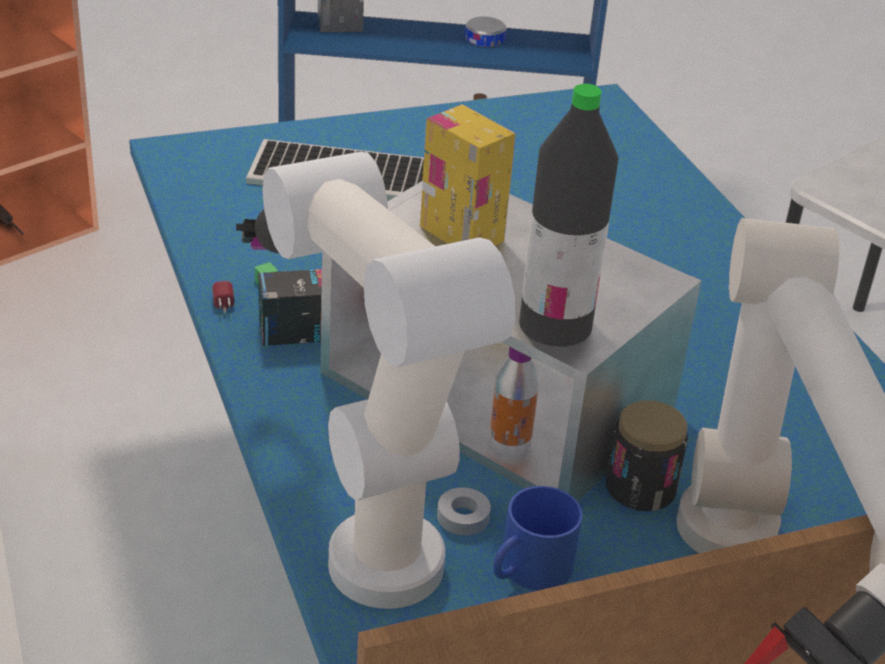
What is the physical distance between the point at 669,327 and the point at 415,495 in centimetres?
42.5

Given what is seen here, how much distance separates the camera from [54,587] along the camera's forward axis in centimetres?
246.8

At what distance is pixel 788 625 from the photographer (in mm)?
1461

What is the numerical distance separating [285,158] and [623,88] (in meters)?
1.94

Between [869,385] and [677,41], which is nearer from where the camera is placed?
[869,385]

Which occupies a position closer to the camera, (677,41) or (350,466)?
(350,466)

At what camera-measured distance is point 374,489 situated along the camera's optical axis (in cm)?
152.6

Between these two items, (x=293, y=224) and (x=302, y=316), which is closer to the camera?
(x=293, y=224)

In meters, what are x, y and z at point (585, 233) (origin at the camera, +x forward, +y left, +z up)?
(1.597, -0.159, 0.110)

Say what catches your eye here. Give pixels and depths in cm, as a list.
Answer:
- box (466,176): 177.1 cm

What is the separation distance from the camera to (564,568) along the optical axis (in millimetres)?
1661

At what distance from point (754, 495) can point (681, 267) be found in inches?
24.90

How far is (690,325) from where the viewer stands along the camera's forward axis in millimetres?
1857

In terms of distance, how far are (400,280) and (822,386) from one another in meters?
0.50

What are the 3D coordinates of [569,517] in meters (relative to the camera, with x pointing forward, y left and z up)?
(1.688, -0.149, -0.217)

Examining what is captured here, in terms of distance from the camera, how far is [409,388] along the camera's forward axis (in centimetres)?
141.6

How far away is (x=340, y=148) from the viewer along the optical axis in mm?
2436

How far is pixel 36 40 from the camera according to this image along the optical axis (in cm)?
310.7
